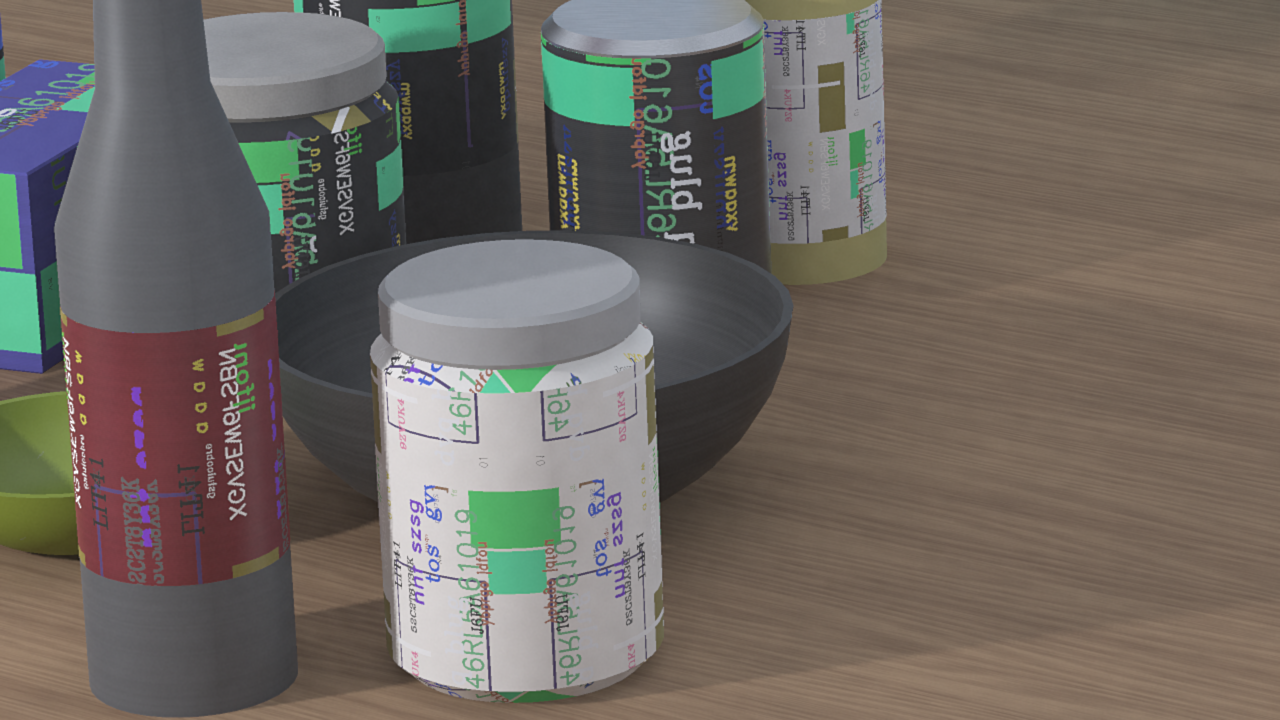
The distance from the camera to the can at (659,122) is 1.77 meters.
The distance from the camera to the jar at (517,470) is 1.50 meters.
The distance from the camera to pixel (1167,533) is 1.63 meters.
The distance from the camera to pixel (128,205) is 1.48 meters.
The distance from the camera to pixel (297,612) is 1.60 meters.
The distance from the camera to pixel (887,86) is 2.09 meters.
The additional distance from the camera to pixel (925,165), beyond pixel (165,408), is 0.49 meters.
